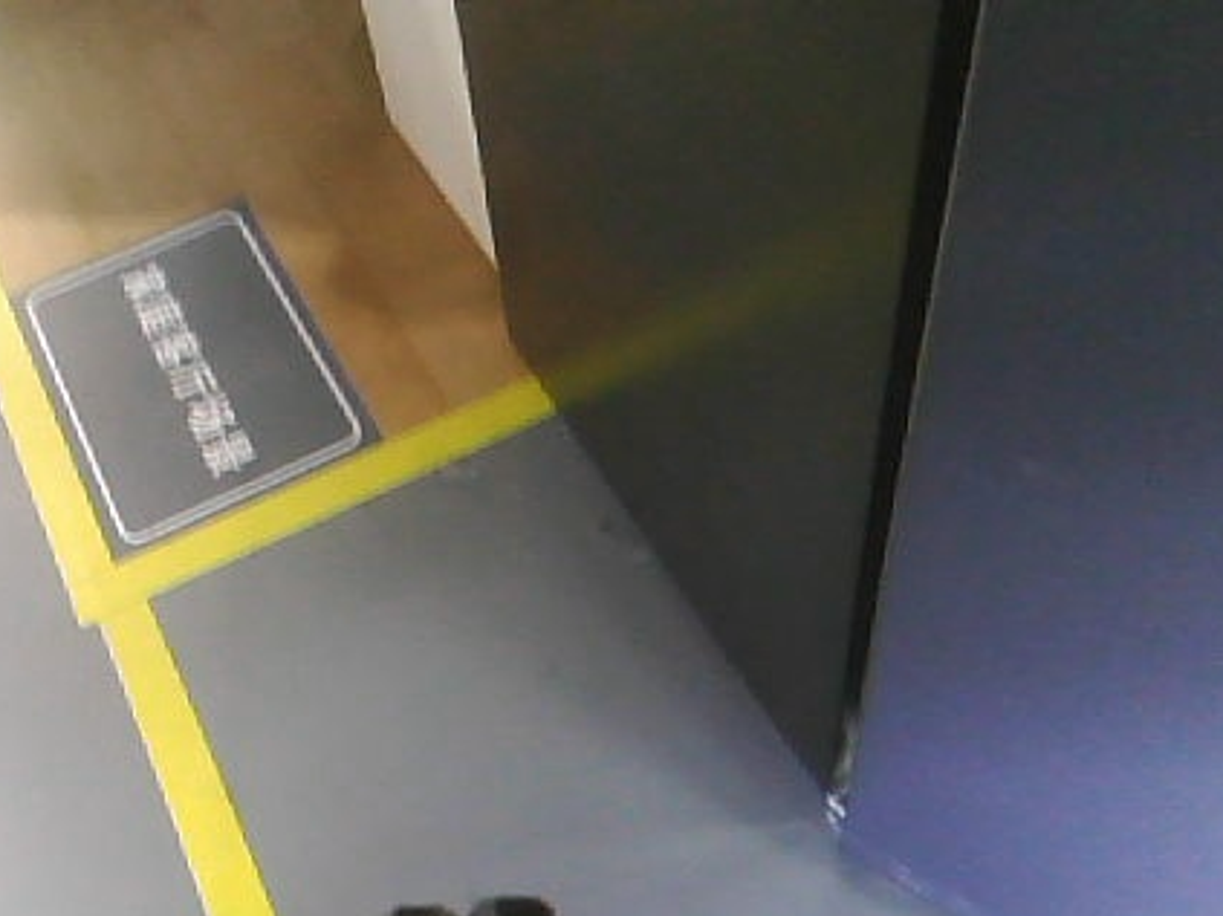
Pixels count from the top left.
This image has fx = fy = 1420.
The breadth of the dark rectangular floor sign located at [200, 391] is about 0.29 m.
